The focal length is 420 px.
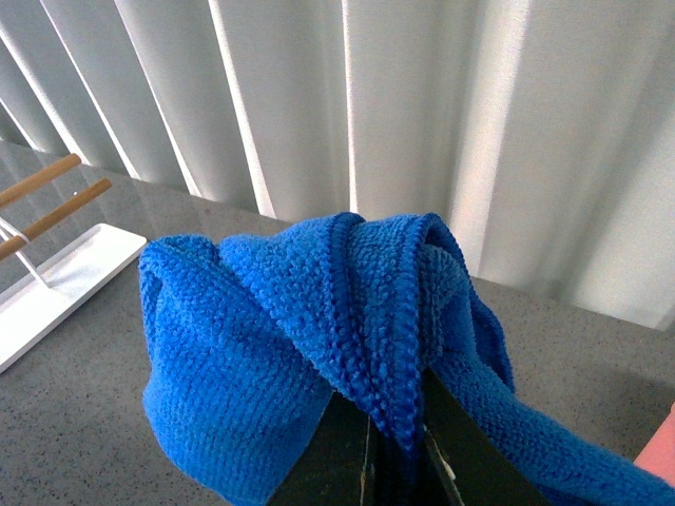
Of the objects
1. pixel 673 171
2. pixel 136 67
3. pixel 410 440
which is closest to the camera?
pixel 410 440

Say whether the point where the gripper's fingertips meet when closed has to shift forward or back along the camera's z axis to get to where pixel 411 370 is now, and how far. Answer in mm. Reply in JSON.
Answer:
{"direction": "back", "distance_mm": 27}

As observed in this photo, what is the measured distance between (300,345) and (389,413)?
2.1 cm

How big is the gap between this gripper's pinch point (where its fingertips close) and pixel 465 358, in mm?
25

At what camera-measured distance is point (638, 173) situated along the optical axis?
0.393m

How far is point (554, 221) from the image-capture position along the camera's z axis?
18.45 inches

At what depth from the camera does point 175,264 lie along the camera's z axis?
0.102 m

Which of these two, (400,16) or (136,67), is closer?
(400,16)

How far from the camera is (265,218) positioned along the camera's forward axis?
66.2 cm

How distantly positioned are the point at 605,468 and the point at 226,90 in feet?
1.998

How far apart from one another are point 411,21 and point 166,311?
1.289ft

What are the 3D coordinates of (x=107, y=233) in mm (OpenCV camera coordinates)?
(-352, -38, 636)

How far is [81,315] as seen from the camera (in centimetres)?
52.7

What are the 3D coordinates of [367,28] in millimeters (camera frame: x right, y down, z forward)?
(29, -219, 399)

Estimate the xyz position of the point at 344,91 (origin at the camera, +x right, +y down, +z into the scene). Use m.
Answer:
(0.007, -0.182, 0.455)

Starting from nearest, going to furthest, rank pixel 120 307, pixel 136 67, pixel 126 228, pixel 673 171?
pixel 673 171 < pixel 120 307 < pixel 136 67 < pixel 126 228

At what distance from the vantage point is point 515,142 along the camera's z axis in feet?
1.309

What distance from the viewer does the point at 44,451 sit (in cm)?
39.8

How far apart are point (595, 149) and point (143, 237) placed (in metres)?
0.585

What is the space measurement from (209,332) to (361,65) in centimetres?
39.4

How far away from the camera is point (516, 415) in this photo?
9.5 cm

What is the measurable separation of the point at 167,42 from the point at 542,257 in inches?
21.44

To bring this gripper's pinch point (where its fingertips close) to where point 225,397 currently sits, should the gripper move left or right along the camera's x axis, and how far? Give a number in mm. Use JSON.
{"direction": "left", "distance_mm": 34}

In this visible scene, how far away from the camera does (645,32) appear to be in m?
0.331

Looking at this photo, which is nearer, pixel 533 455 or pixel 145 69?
pixel 533 455

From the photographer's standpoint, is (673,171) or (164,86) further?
(164,86)

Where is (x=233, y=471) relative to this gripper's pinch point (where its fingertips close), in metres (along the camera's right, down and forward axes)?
(-0.033, 0.030, 0.001)
